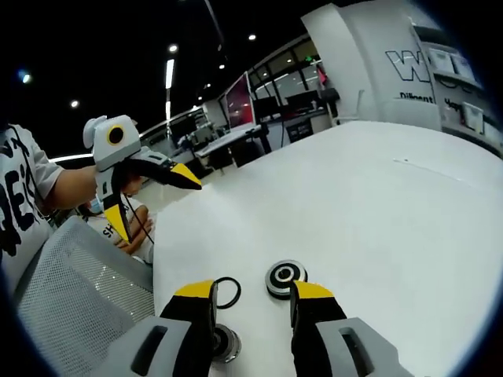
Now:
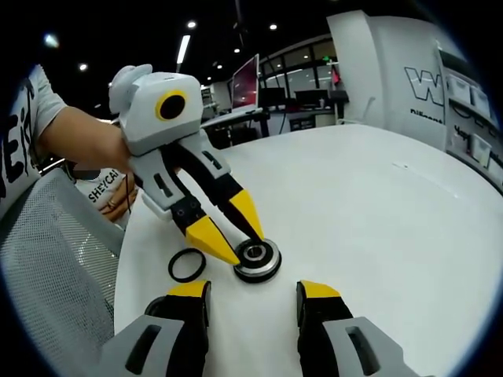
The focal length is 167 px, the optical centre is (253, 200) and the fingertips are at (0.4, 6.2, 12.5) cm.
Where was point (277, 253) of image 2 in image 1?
[304, 271]
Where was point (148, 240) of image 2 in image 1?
[180, 271]
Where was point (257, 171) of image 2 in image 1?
[264, 189]
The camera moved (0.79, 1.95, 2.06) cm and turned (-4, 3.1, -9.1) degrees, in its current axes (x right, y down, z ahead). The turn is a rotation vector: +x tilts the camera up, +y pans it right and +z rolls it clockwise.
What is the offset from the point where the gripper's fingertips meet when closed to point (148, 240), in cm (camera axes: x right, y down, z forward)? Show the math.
Match in image 1: (180, 271)
Lens distortion: too large to triangulate
Estimated depth ≈ 19.9 cm
Right of the camera ≈ -14.9 cm
Down from the camera ≈ 5.7 cm
From the fingertips = (right, down, depth) - fingertips = (-14.9, 5.7, 19.9) - (0.4, 6.2, 12.5) = (-15.3, -0.5, 7.4) cm
Between the fingers? no
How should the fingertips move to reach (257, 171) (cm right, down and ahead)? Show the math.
Match in image 1: (264, 189)
Lens distortion: small
Without the rotation = (264, 189) rotated by (4, -3.1, 9.1) degrees = (258, 178)
Disparity in y = 178 - 171 = 7 px, too small to triangulate
Estimated depth ≈ 33.5 cm
Right of the camera = (x - centre x) · depth / focal length = (257 - 253) · 33.5 / 167 = 0.8 cm
Down from the camera = (y - centre y) · depth / focal length = (171 - 200) · 33.5 / 167 = -5.8 cm
From the fingertips = (right, down, depth) - fingertips = (0.8, -5.8, 33.5) - (0.4, 6.2, 12.5) = (0.4, -12.0, 21.0) cm
Between the fingers? no
